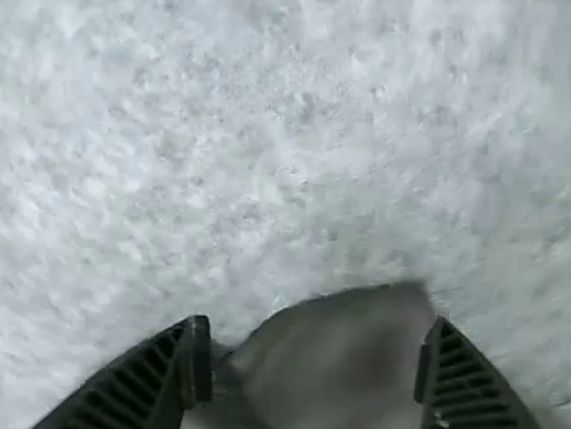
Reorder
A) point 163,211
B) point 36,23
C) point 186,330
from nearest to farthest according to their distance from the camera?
point 186,330 < point 36,23 < point 163,211

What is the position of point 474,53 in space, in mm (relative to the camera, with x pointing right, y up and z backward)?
(49, 42, -158)

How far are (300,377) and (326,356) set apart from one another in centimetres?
1.1

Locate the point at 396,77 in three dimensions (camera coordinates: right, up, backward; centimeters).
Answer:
(2.9, 3.6, -15.9)

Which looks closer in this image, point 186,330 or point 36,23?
point 186,330

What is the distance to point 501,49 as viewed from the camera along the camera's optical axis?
0.521ft

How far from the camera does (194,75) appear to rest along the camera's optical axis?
0.501 feet

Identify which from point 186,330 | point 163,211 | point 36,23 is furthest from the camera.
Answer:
point 163,211

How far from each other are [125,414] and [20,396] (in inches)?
4.53

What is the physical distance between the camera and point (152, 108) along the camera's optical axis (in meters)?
0.155

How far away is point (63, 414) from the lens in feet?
0.299

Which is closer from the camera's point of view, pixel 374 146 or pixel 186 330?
pixel 186 330

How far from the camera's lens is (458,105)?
0.163 m

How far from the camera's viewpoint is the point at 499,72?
161 millimetres

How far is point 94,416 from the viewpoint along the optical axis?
0.302 ft

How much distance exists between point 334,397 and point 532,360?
0.069m

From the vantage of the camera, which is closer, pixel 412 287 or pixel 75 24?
pixel 75 24

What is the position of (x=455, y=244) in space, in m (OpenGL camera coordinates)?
(0.051, -0.009, -0.180)

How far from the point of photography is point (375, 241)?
17.7 cm

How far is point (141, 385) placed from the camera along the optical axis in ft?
0.340

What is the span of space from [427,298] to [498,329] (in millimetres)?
28

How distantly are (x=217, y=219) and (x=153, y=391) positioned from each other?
0.072 metres

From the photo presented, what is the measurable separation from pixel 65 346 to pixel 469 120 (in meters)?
0.141
